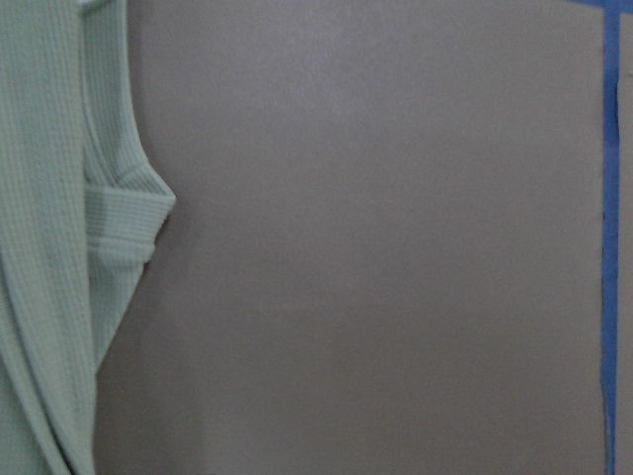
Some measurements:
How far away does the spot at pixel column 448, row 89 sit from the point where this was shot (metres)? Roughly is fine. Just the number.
0.21
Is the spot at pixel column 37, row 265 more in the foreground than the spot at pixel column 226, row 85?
Yes.
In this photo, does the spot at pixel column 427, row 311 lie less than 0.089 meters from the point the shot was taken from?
No.
